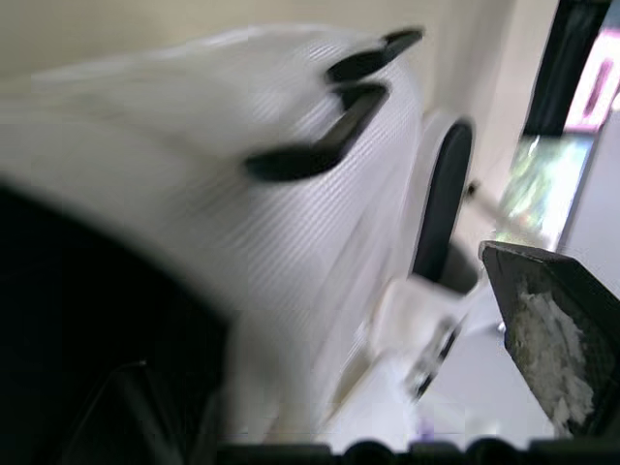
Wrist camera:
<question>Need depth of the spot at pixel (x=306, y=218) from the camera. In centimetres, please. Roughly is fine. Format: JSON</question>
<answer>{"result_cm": 8}</answer>
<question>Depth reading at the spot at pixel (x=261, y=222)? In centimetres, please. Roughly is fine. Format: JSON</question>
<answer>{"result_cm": 7}</answer>
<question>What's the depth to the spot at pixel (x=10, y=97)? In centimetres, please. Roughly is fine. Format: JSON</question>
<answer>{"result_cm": 8}</answer>
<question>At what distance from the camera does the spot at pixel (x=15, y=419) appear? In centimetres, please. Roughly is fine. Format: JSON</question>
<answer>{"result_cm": 8}</answer>
